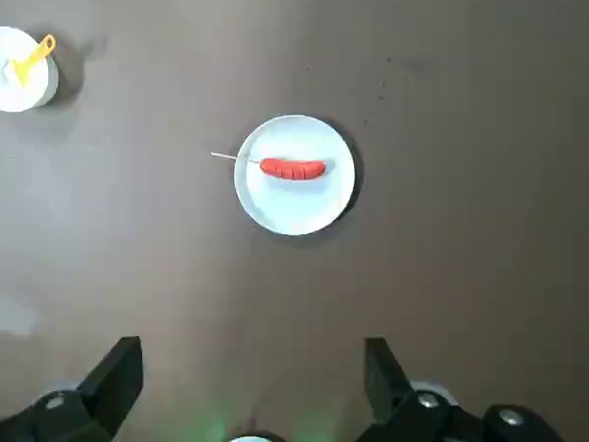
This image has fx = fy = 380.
Approach-axis distance from fingertips to the sausage at 293,170, please. Reply in plain English.
Answer:
Roughly 42.4 centimeters.
To get my fingers lined up with the sausage at 293,170, which way and how far do I move sideways? Reply in plain English.
Answer:
Maybe 3.2 centimeters to the right.
In the camera's picture, would you move the gripper up or down to point at the sausage at 293,170? Reply in plain English.
Answer:
Up in the wrist-cam view.
